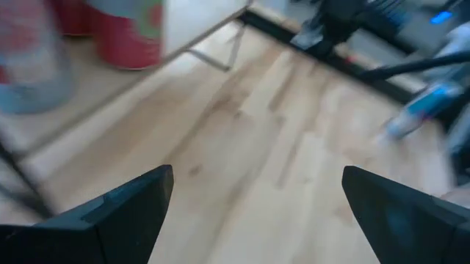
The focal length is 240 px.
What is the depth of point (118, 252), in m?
0.07
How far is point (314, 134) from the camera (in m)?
0.47
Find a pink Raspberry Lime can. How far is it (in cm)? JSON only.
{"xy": [37, 89], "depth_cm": 16.5}
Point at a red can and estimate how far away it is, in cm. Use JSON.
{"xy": [126, 19], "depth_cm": 18.9}
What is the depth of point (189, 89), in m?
0.46
